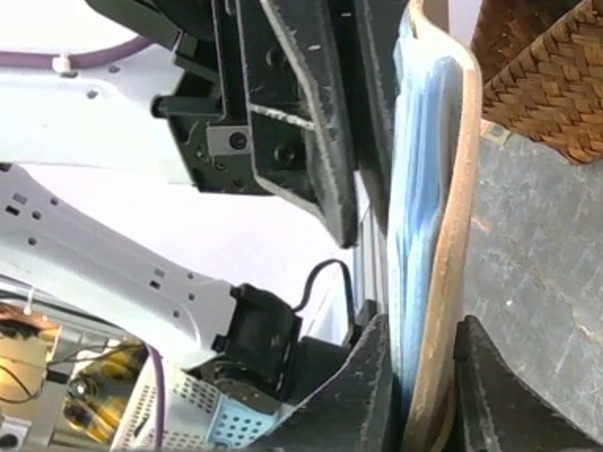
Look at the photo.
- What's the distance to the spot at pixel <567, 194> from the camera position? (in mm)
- 363 millimeters
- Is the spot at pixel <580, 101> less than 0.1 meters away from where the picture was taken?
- no
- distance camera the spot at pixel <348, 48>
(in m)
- 0.19 meters
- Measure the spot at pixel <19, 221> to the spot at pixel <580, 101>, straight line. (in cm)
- 37 centimeters
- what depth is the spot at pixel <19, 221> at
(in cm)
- 49 centimeters
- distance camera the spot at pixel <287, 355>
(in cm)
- 59 centimeters
